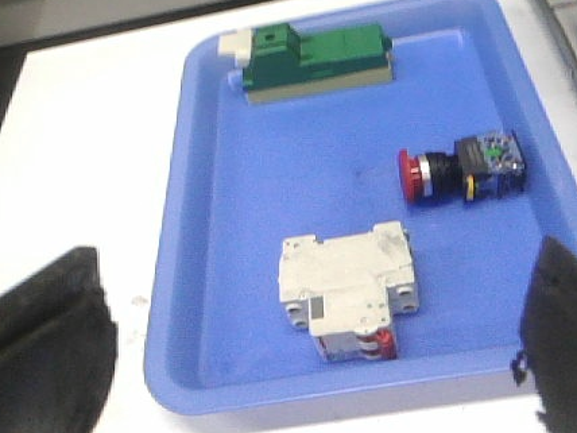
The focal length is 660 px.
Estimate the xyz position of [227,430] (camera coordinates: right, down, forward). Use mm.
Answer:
(-33, 117, 382)

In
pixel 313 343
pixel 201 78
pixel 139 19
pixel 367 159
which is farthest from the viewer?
pixel 139 19

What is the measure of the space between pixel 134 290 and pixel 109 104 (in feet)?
0.655

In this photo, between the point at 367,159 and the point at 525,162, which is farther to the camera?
the point at 367,159

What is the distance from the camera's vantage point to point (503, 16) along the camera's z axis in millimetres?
484

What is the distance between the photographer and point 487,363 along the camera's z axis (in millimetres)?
336

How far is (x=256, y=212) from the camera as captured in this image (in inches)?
18.32

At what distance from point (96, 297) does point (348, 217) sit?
346mm

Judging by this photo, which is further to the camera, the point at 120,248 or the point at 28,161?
the point at 28,161

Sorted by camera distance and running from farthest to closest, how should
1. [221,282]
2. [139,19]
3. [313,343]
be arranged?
1. [139,19]
2. [221,282]
3. [313,343]

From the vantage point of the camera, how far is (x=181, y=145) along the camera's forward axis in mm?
483

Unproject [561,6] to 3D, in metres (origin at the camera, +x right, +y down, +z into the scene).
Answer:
(0.219, -0.168, 0.507)

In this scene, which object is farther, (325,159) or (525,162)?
(325,159)

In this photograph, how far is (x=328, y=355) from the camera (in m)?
0.377

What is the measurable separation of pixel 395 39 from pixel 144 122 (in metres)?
0.220

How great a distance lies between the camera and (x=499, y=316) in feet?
1.237

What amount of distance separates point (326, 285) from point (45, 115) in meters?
0.344

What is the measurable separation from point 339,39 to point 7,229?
0.955ft

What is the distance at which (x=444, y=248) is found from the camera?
41.0 centimetres

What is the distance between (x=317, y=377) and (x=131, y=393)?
123 millimetres

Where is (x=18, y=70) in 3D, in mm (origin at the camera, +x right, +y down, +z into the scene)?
(-277, -150, 687)

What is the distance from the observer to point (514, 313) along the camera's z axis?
0.376 metres

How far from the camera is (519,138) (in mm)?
430
